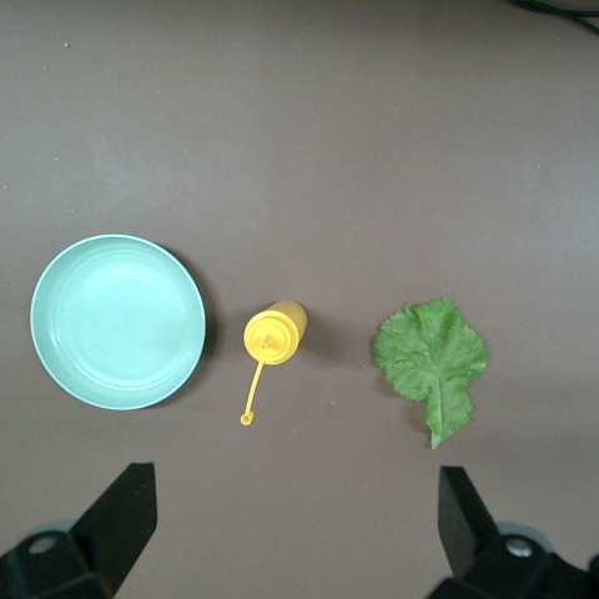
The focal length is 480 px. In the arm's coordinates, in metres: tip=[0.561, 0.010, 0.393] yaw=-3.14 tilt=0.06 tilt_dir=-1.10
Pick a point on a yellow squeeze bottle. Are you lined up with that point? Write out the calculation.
Yellow squeeze bottle: at (273, 331)
Where the gripper would land: (331, 332)
Offset right in the picture: about -0.044 m
Offset up in the picture: about 0.020 m
Picture right, in the arm's axes = (cos(yaw), sin(yaw)) = (cos(-3.14), sin(-3.14)) = (-1.000, -0.002)
Picture up, in the arm's axes = (-sin(yaw), cos(yaw)) = (0.002, -1.000)
Move = offset right * picture right + offset up * picture up = -0.044 * (-1.000, -0.002) + 0.020 * (0.002, -1.000) = (0.044, -0.020) m
Target = tip + move = (0.561, 0.010) + (0.044, -0.020) = (0.605, -0.010) m
Length of the move = sqrt(0.044^2 + (-0.020)^2) = 0.048 m
Lined up (within 0.02 m)? 0.048 >= 0.02, so no
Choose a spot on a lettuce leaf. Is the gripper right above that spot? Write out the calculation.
Lettuce leaf: at (428, 352)
Where the gripper would land: (331, 332)
Offset right in the picture: about 0.111 m
Offset up in the picture: about -0.023 m
Picture right, in the arm's axes = (cos(yaw), sin(yaw)) = (cos(-3.14), sin(-3.14)) = (-1.000, -0.002)
Picture up, in the arm's axes = (-sin(yaw), cos(yaw)) = (0.002, -1.000)
Move = offset right * picture right + offset up * picture up = 0.111 * (-1.000, -0.002) + (-0.023) * (0.002, -1.000) = (-0.111, 0.023) m
Target = tip + move = (0.561, 0.010) + (-0.111, 0.023) = (0.450, 0.033) m
Length of the move = sqrt((-0.111)^2 + 0.023^2) = 0.113 m
Lined up (within 0.02 m)? 0.113 >= 0.02, so no
